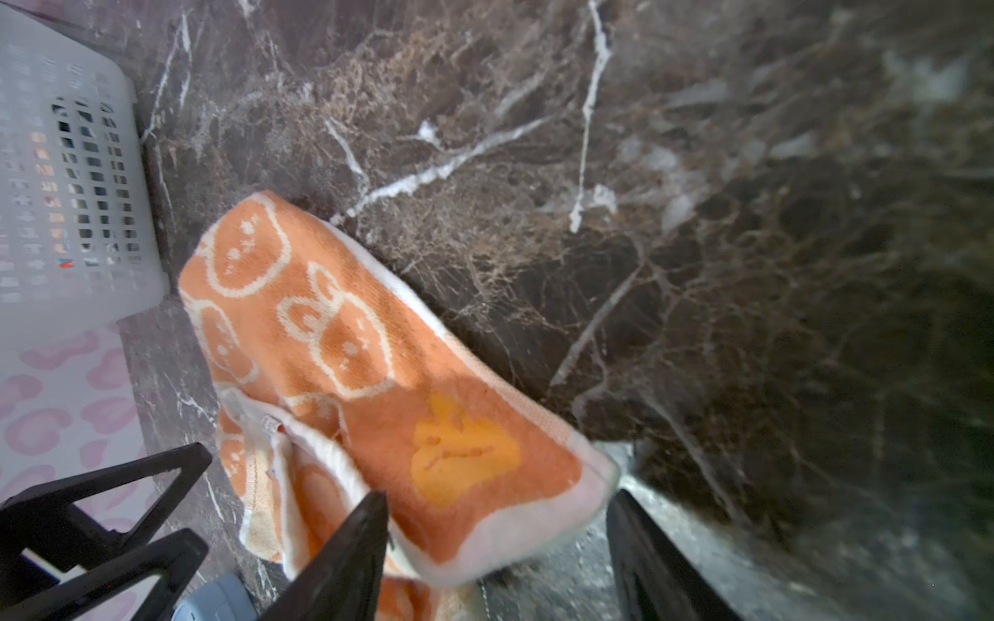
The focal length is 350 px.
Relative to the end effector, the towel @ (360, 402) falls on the left.
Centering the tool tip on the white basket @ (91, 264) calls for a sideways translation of 12.6 inches to the left.
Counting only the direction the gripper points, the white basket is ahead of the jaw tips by 8.1 inches.
